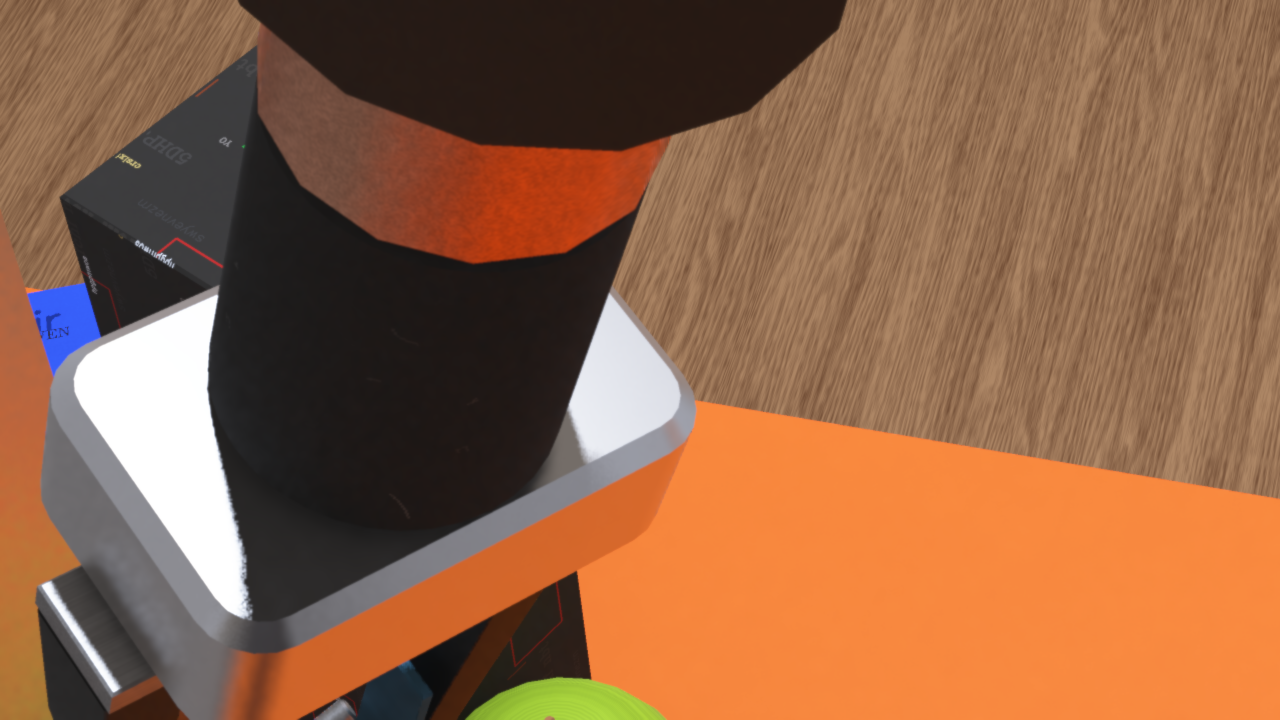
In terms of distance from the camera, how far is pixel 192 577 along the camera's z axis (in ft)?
1.34

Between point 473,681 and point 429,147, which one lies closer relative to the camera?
point 429,147

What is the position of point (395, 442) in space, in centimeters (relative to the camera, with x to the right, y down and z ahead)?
(-3.2, 1.1, 39.6)

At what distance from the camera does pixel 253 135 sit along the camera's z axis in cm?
37.6

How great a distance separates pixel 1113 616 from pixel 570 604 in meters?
0.15

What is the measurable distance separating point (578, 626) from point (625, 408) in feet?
1.07

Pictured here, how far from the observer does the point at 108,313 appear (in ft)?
2.18

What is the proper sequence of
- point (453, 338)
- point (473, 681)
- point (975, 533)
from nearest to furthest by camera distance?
point (453, 338)
point (473, 681)
point (975, 533)

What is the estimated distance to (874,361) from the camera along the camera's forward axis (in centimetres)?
206.1

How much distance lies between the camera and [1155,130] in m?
2.19

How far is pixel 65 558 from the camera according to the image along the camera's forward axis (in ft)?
1.78

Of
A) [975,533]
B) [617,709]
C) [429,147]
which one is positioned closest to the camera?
[429,147]

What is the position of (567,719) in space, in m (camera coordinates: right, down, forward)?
(-0.017, 0.084, 0.700)

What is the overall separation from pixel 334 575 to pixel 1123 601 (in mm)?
416

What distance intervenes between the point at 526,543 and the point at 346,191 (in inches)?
3.48

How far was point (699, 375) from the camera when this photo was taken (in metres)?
2.06

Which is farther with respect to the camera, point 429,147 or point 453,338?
point 453,338

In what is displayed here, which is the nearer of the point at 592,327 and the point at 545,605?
the point at 592,327

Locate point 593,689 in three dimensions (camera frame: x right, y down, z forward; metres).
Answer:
(-0.011, 0.078, 0.711)

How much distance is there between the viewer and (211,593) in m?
0.41

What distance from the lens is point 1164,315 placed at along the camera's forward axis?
2.07m

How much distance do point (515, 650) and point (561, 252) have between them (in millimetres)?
384
